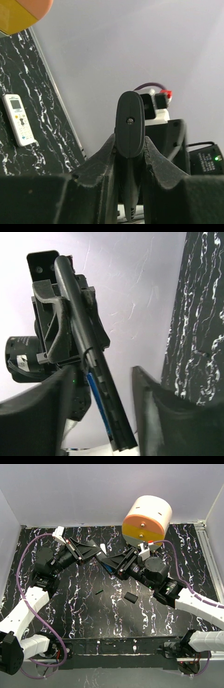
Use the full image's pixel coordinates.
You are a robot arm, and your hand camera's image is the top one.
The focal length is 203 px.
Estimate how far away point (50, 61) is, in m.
0.793
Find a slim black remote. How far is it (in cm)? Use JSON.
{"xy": [129, 122], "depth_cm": 10.2}
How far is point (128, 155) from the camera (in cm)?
9.5
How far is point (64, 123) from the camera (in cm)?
74.3
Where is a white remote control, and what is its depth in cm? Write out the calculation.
Pixel: (18, 120)
Endpoints: (9, 94), (27, 144)
Span in pixels = √((27 − 9)² + (144 − 94)²) = 53 px
Actual span ≈ 13.3 cm
Distance from the camera = focal length × actual span ÷ span in pixels = 203 × 13.3 ÷ 53 = 50.9 cm
